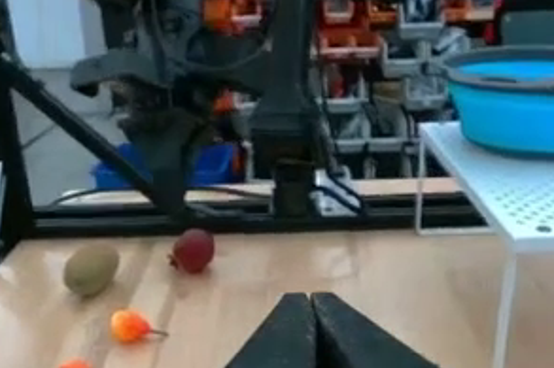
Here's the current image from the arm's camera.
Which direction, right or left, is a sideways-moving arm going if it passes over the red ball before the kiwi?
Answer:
left
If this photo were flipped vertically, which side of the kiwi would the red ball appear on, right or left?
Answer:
right
